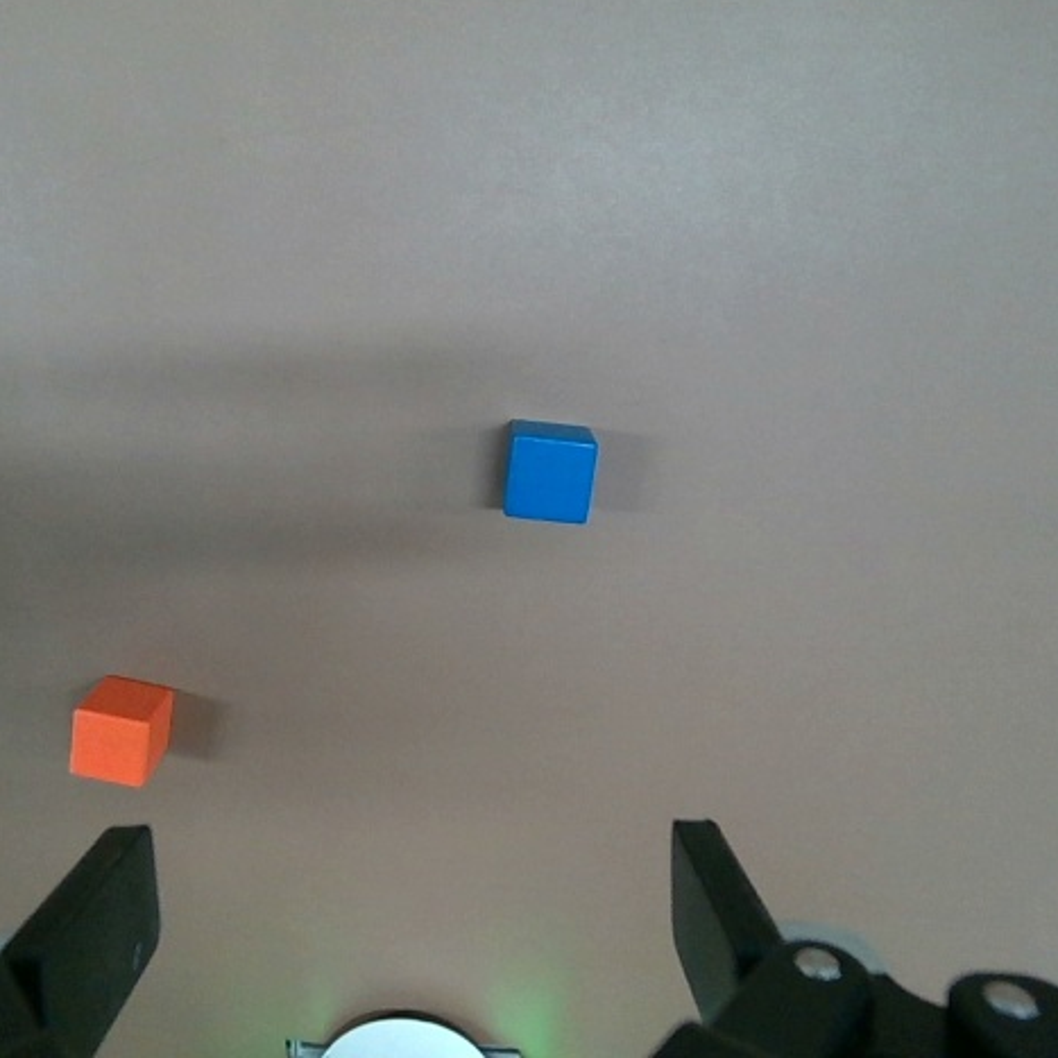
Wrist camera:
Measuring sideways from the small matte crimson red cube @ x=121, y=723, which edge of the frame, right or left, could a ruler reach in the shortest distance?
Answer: left
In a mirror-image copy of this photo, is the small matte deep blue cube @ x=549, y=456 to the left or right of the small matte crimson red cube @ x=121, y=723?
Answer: left
